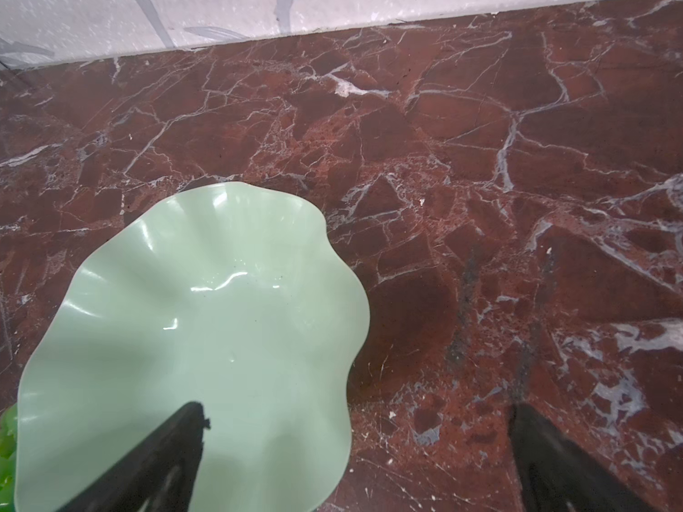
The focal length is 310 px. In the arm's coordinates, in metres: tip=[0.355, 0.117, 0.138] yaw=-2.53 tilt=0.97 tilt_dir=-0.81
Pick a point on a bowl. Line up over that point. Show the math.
Bowl: at (192, 306)
Going straight down, the gripper lands at: (391, 416)
Gap right in the picture ≈ -0.162 m
Gap up in the picture ≈ 0.078 m
Picture right, in the arm's axes = (cos(yaw), sin(yaw)) = (cos(-2.53), sin(-2.53)) = (-0.819, -0.574)
Picture up, in the arm's axes = (-sin(yaw), cos(yaw)) = (0.574, -0.819)
Move = gap right × picture right + gap up × picture up = -0.162 × (-0.819, -0.574) + 0.078 × (0.574, -0.819) = (0.177, 0.029) m
Target = tip + move = (0.355, 0.117) + (0.177, 0.029) = (0.532, 0.146) m
Length of the move = √(0.177² + 0.029²) = 0.179 m
Lined up before the move (within 0.02 m)? 0.179 ≥ 0.02, so no
